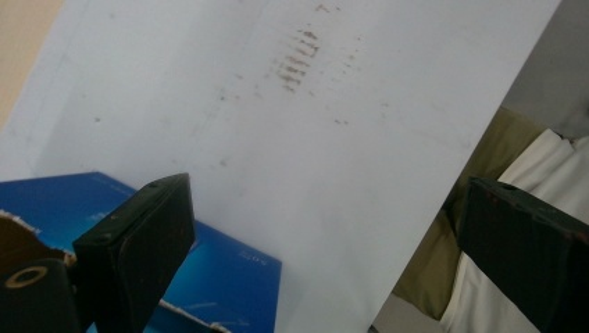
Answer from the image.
I need the actual distance from point [431, 260] to the white sheet @ [334, 125], not the on-screen one. Round it.
Answer: roughly 27 cm
Find the distance between point [84, 272] and the camera. Round it.
Answer: Looks like 6 cm.
Point [364, 286] to point [84, 272], how far? Round it.
Answer: 36 cm or so.
How far into the scene is the white sheet @ [334, 125], counting from the camera? Round it.
Answer: That's 35 cm.
How far are point [435, 101] and point [332, 157] from each other? Round it.
Answer: ~14 cm
Relative to the camera, is point [49, 67] nearer than point [431, 260]? Reply YES or NO.
Answer: YES
Could you tell me how far apart point [49, 67] and point [316, 110] really are? Round it.
Answer: About 31 cm.
Depth to point [332, 157], please. Round it.
Answer: It's roughly 35 cm from the lens.
